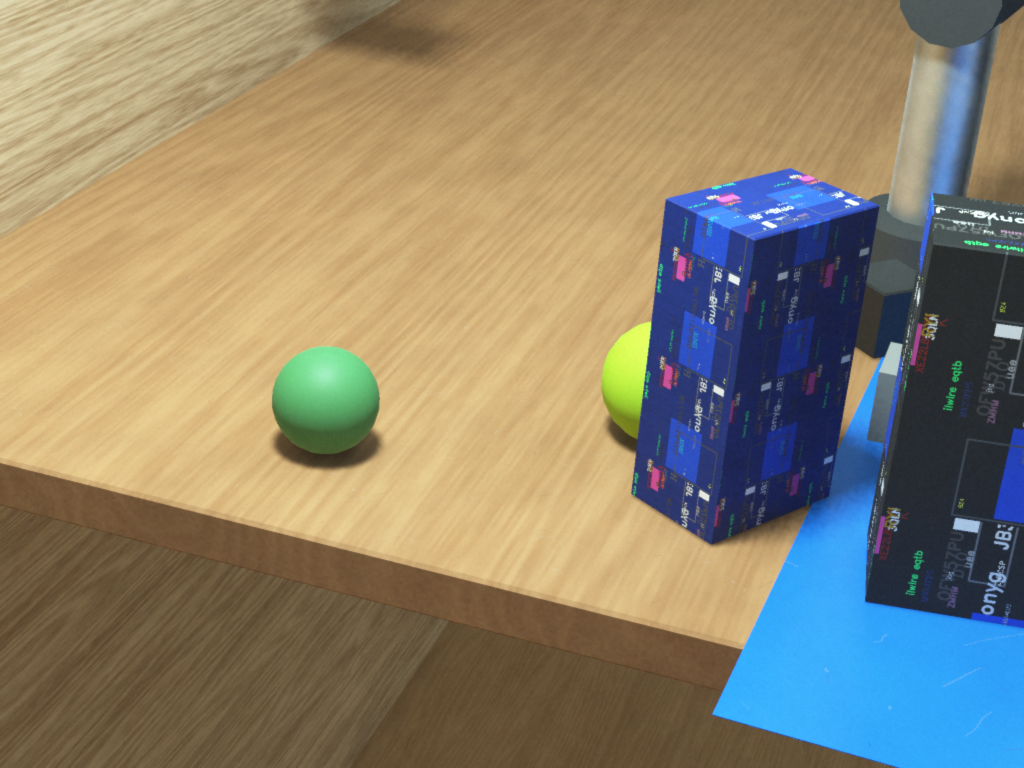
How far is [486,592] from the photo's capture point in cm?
87.5

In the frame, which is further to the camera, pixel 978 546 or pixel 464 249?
pixel 464 249

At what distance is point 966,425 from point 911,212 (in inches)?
17.45

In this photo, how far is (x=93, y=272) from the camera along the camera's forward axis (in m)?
1.163

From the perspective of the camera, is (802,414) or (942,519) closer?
(942,519)

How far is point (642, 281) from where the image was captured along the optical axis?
3.982 feet

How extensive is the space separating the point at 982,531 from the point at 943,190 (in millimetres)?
438

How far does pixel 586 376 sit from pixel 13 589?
0.496 m

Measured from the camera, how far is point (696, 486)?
914 mm

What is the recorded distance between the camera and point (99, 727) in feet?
4.915

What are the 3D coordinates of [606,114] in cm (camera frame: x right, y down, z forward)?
(8.0, -22.8, 152.7)

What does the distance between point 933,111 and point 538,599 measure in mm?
522

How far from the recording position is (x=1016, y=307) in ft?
2.621

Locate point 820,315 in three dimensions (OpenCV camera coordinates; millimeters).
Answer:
(154, -34, 897)

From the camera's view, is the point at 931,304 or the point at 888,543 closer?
the point at 931,304

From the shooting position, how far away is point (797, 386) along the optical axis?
2.982 feet

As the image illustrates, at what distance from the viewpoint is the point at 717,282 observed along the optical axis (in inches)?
34.10
